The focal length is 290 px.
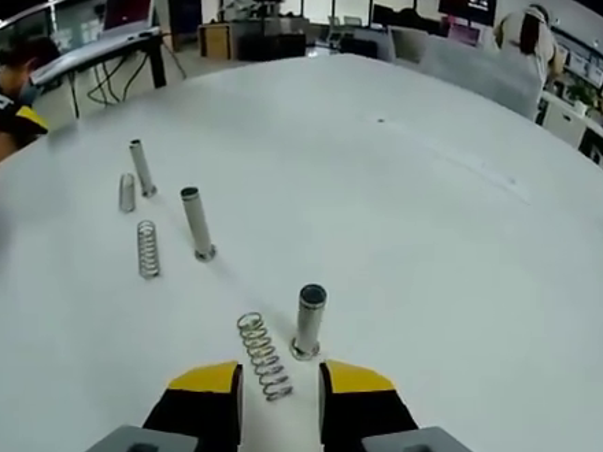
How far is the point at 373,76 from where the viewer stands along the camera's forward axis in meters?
0.71

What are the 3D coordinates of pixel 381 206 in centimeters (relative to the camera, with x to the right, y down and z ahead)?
(7.4, -1.9, 26.2)

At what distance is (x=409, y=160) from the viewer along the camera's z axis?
13.24 inches

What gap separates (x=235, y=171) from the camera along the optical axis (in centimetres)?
29.5

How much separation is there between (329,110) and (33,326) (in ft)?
1.58

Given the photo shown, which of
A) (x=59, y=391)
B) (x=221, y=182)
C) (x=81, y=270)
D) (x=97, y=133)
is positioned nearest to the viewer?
(x=59, y=391)

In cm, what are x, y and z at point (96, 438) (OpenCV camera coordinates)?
(-10.9, 11.7, 9.6)

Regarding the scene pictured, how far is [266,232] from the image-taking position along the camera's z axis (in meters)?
0.23

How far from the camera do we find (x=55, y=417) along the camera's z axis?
9.6cm

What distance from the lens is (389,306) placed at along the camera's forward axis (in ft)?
0.60

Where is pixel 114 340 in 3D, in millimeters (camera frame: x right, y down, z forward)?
(-117, 72, 146)

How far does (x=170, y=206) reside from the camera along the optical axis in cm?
24.9

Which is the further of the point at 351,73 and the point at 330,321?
the point at 351,73

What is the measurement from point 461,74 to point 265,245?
102.3 centimetres

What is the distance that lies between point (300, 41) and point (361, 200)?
5356mm

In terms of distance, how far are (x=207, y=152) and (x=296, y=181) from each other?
122mm

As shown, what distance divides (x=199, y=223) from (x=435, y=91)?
2.471ft

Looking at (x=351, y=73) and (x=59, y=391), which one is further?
(x=351, y=73)

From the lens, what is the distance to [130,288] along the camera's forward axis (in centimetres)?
17.8

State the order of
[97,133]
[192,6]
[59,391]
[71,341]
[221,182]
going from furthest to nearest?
1. [192,6]
2. [97,133]
3. [221,182]
4. [71,341]
5. [59,391]

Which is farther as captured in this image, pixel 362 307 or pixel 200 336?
pixel 362 307

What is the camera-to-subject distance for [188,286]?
18.4 centimetres

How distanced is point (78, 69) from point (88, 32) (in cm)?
542.0
